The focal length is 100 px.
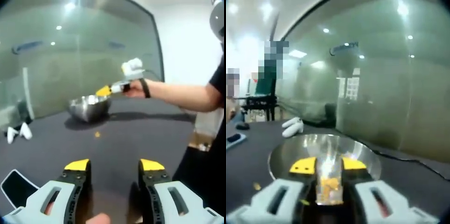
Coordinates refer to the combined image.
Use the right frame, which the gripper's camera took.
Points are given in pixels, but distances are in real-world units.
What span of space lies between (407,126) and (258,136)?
0.651 m

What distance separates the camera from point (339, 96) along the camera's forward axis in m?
0.594

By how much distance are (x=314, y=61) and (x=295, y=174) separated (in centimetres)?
84.7

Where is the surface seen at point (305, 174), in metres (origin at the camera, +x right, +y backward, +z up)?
(-0.026, -0.067, -0.052)

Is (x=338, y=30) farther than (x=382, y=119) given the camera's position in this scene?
Yes

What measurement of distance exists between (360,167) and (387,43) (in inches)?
20.42

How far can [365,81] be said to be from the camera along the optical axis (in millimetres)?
463

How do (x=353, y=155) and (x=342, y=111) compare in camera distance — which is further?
(x=342, y=111)

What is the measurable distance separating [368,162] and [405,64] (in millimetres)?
404

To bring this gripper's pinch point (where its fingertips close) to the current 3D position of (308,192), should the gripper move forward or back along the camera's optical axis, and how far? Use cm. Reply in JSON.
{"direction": "back", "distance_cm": 8.2}

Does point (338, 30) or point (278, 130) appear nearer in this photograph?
point (278, 130)

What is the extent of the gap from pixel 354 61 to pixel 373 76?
0.150m

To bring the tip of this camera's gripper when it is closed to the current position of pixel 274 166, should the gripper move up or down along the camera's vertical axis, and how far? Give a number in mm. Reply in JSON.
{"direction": "down", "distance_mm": 34}

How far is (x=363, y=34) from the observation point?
0.421 m

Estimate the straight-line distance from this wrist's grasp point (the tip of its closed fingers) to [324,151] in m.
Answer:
0.109

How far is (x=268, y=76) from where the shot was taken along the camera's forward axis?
1.990 feet

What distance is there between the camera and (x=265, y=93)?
63.1cm

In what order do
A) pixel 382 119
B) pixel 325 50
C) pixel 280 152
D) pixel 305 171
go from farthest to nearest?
1. pixel 325 50
2. pixel 382 119
3. pixel 280 152
4. pixel 305 171

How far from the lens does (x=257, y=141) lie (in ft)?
0.927

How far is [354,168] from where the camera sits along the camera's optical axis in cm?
8.3

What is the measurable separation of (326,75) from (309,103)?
0.300 m

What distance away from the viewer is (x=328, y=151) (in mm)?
226

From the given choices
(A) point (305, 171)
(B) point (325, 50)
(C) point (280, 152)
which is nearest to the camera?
(A) point (305, 171)

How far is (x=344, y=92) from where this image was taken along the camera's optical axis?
1.853ft

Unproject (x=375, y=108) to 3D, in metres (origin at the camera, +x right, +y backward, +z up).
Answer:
(0.176, -0.442, 0.017)

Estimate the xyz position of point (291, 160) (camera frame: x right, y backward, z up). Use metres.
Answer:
(-0.096, -0.171, -0.102)

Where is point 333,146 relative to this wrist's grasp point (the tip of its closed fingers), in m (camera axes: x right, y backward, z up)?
(-0.010, -0.108, -0.029)
